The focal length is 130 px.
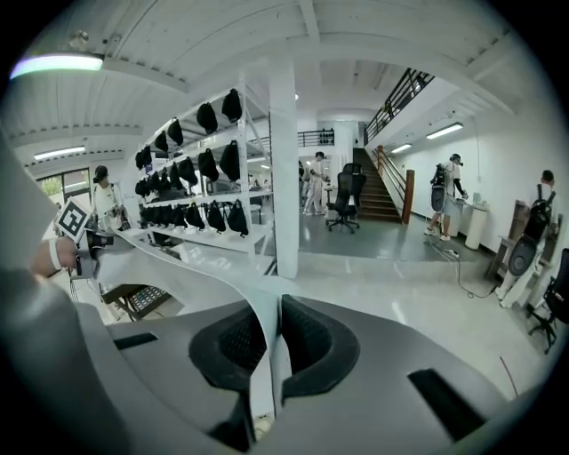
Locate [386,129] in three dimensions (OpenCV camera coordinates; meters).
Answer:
(2.970, -2.874, 2.766)

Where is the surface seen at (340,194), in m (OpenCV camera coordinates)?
(0.917, -0.562, 2.028)

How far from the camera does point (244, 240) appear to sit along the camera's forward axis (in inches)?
45.65

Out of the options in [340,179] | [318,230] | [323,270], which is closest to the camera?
[323,270]

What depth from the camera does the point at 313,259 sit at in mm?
1595

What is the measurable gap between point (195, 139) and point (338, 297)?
264.4cm

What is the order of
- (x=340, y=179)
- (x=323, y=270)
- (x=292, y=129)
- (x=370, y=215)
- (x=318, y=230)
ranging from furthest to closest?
1. (x=370, y=215)
2. (x=318, y=230)
3. (x=340, y=179)
4. (x=323, y=270)
5. (x=292, y=129)

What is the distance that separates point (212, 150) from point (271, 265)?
134.4cm

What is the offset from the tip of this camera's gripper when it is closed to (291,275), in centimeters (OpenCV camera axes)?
(10.8, 51.7, 148.1)

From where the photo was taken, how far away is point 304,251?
5.433 feet

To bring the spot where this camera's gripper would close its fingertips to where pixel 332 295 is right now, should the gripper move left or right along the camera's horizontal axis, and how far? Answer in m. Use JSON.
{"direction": "right", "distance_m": 0.510}

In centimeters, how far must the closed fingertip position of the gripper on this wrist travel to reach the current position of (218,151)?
120.1

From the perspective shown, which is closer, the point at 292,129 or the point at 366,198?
the point at 292,129

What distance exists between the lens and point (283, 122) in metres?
1.08

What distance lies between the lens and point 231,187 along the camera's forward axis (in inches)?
56.61

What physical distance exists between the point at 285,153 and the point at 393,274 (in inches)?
71.98

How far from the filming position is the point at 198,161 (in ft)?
2.77

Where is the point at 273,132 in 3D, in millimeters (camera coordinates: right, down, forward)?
(-91, -928, 1133)

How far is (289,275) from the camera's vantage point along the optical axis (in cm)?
159.1

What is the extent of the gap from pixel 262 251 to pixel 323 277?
0.85 m

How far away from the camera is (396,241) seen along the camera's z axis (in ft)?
5.74

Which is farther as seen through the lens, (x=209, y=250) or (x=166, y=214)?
(x=209, y=250)

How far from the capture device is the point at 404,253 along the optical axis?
1390mm

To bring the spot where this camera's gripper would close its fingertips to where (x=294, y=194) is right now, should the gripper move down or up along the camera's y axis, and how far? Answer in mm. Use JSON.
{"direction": "up", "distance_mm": 404}

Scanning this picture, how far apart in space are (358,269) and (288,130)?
1702mm

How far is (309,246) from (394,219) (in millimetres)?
2552

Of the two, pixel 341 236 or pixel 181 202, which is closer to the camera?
pixel 181 202
